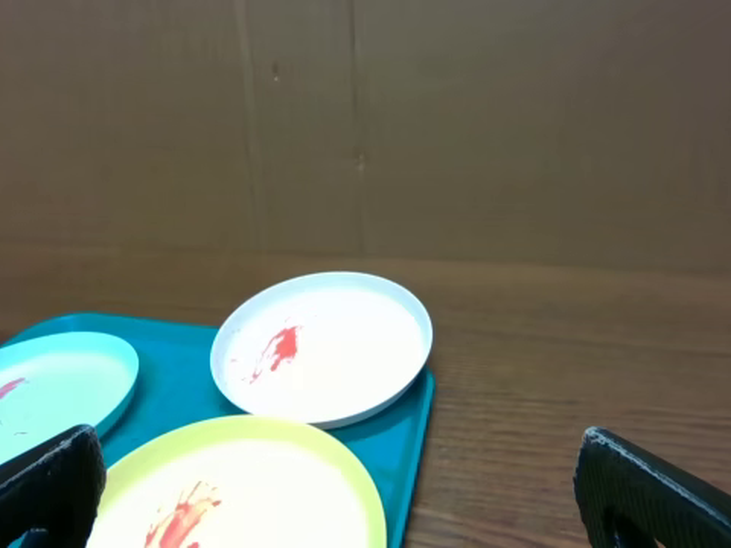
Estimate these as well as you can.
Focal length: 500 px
Input: How much further from the lens than the spot at (38, 294) is the spot at (140, 194)? Give it in centimeters.
Output: 9.7 cm
Input: Estimate the distance between the camera and the spot at (44, 181). Give it in centimeters.
Output: 72.0 cm
Input: how far between the spot at (679, 390) and the spot at (364, 111)
Give it in centimeters.
Output: 41.3 cm
Input: Need depth of the spot at (398, 469) from the camera. Give it in centimeters.
Output: 31.9 cm
